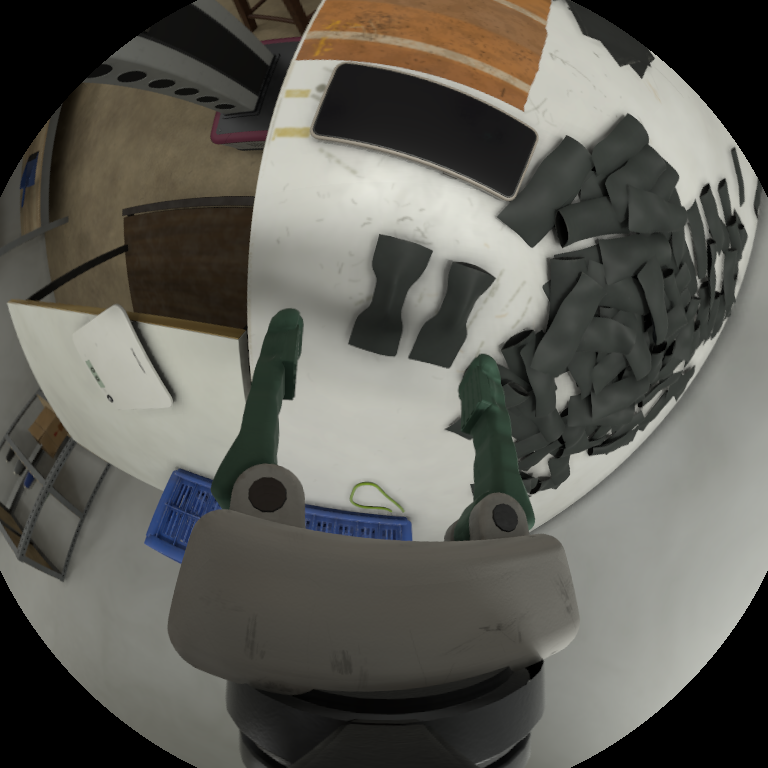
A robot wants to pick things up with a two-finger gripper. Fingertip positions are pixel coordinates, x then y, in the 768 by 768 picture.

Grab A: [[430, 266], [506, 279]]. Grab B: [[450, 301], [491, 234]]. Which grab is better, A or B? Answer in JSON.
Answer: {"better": "A", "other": "finger_hits_object"}

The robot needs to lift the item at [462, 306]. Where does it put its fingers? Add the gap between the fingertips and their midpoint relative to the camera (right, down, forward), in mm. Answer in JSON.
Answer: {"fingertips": [[430, 294], [478, 313]], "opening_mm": 48, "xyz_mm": [63, -70, 213]}

